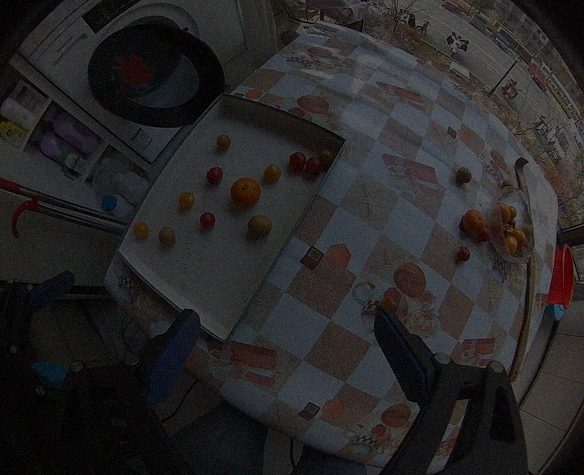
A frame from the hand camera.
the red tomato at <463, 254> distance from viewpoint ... 24.5cm.
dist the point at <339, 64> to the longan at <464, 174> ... 30.5cm.
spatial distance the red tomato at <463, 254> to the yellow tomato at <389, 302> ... 13.4cm.
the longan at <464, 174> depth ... 25.5cm.
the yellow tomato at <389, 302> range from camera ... 26.0cm.
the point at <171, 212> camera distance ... 29.0cm.
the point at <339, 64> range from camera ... 31.6cm.
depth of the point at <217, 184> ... 28.2cm.
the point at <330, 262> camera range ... 27.2cm.
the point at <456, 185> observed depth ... 27.2cm.
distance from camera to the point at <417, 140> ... 28.5cm.
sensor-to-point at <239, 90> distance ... 32.0cm.
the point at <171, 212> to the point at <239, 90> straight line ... 24.6cm.
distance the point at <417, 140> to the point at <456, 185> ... 9.6cm.
